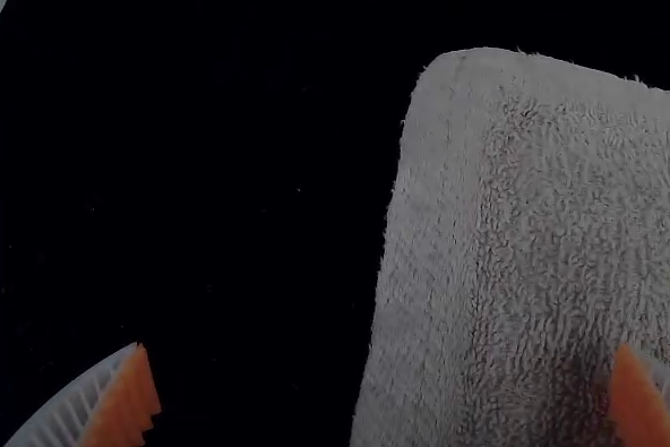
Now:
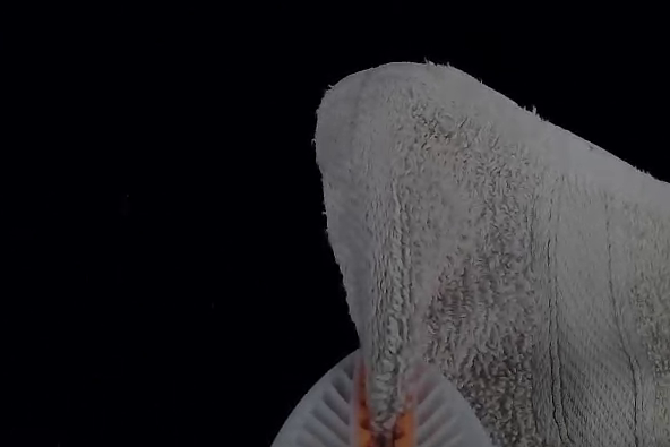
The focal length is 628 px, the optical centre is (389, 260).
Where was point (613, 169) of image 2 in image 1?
out of view
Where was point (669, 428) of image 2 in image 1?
out of view
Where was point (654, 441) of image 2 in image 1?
out of view
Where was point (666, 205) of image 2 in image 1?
out of view
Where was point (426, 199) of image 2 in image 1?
moved
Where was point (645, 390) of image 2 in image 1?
out of view
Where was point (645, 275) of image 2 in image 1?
out of view
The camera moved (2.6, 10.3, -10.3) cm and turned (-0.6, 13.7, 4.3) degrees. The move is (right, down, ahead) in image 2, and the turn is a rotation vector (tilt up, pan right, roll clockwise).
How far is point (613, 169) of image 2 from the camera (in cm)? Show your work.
In image 1: out of view, so can't triangulate
Depth ≈ 16.4 cm
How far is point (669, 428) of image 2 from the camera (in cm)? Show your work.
In image 1: out of view, so can't triangulate
Depth ≈ 15.3 cm
